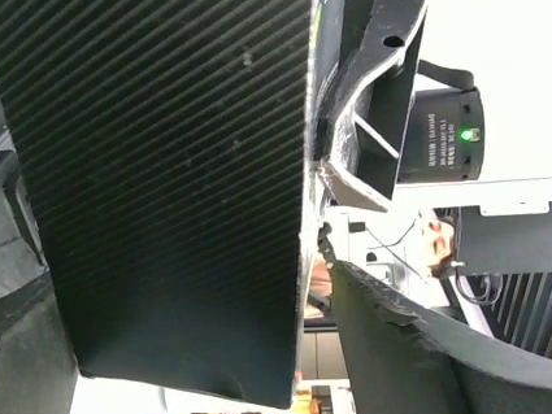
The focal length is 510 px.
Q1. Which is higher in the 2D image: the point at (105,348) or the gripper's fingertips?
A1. the gripper's fingertips

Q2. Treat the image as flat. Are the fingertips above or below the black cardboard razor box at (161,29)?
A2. below

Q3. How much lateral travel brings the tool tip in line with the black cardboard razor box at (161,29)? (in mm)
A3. left: 7 mm

